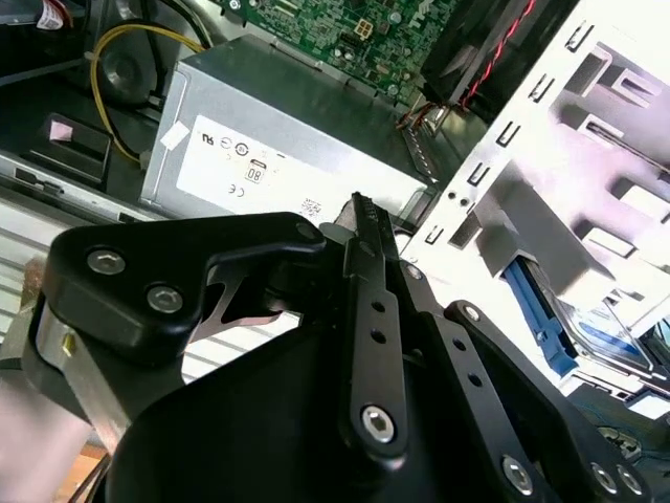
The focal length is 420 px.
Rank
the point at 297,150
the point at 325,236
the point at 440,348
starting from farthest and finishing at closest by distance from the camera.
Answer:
the point at 297,150 → the point at 325,236 → the point at 440,348

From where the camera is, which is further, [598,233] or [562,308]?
[598,233]

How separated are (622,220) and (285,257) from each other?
1.286 ft

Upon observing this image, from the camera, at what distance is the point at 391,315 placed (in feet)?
0.317

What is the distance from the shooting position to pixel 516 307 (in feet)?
1.490

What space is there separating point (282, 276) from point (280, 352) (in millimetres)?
32

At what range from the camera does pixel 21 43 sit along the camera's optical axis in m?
0.250

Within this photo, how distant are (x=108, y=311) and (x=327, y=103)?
8.33 inches

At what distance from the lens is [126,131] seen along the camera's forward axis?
315mm

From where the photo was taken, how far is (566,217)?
38.3 centimetres

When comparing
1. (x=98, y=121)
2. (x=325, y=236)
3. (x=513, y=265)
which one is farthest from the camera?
(x=513, y=265)

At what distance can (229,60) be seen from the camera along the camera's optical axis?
22.7 cm

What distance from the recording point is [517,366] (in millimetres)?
103

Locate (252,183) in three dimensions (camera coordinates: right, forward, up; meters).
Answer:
(-0.042, 0.216, 0.033)

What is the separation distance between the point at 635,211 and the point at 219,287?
413mm

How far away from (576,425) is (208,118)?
18.7 centimetres

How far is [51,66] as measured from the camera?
0.287m

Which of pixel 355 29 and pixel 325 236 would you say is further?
pixel 355 29

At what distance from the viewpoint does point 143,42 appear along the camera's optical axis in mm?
318

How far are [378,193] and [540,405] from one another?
0.140 m

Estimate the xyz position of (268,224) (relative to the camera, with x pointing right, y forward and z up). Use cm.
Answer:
(-1.8, 11.2, 0.6)

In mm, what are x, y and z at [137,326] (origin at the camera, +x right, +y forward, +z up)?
(-33, 70, -13)

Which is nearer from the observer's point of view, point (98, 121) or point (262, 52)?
point (262, 52)
